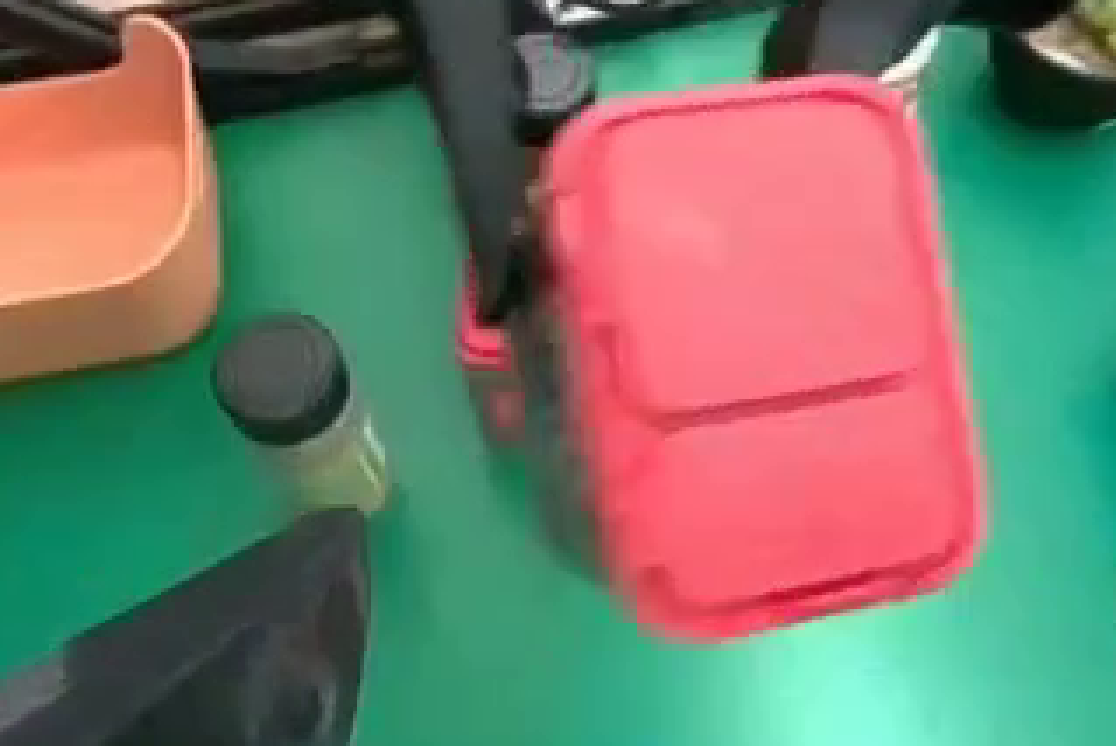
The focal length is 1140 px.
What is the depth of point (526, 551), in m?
0.476
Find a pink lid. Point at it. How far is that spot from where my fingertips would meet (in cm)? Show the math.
Where the fingertips would meet: at (758, 557), depth ≈ 10.9 cm
Pink lid: at (743, 215), depth ≈ 13.6 cm
Ahead = object depth - fingertip depth = 13.6 - 10.9 = 2.7 cm
Right of the fingertips ≈ 0.1 cm
Down from the fingertips ≈ -3.6 cm
Straight-line distance = sqrt(ahead^2 + right^2 + down^2) = sqrt(2.7^2 + 0.1^2 + (-3.6)^2) = 4.5 cm
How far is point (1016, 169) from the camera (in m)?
0.575
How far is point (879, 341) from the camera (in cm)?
13.5
